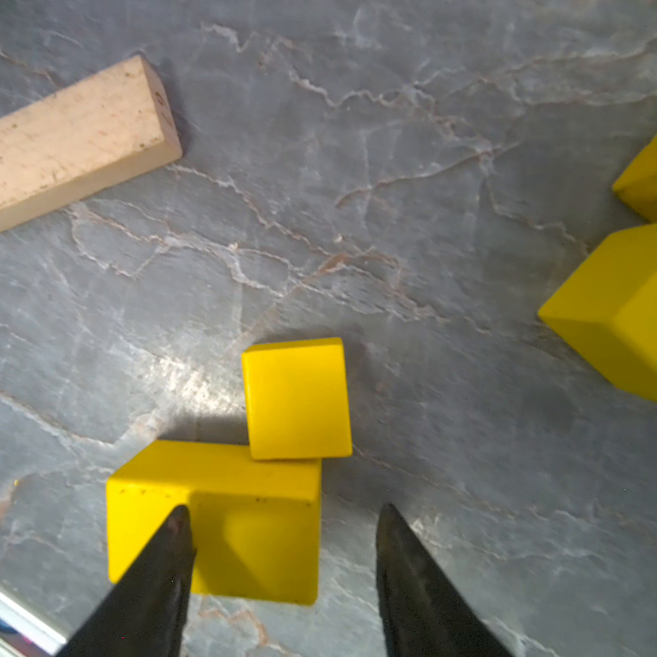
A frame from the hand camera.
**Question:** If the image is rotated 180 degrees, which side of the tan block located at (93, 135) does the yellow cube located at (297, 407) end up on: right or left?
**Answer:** Left.

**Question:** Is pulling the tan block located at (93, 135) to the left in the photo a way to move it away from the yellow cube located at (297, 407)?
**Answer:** Yes.

